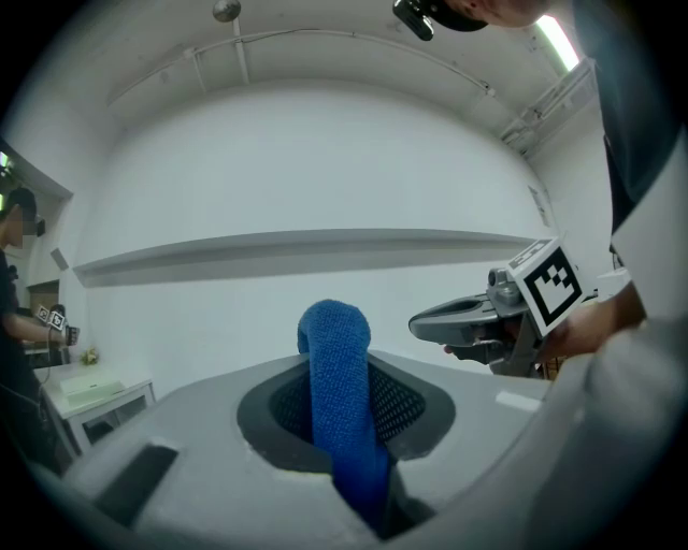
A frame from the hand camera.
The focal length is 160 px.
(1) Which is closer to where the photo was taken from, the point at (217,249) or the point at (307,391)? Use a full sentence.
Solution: When the point at (217,249) and the point at (307,391) are compared by distance to the camera, the closer is the point at (307,391).
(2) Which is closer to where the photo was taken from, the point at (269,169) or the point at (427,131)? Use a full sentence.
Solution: When the point at (269,169) and the point at (427,131) are compared by distance to the camera, the closer is the point at (269,169).
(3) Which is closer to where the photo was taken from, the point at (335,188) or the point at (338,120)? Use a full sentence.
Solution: When the point at (335,188) and the point at (338,120) are compared by distance to the camera, the closer is the point at (335,188).
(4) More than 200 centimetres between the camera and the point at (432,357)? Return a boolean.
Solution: False
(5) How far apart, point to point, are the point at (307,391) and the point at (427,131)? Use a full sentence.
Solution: The distance of the point at (307,391) from the point at (427,131) is about 160.9 centimetres.
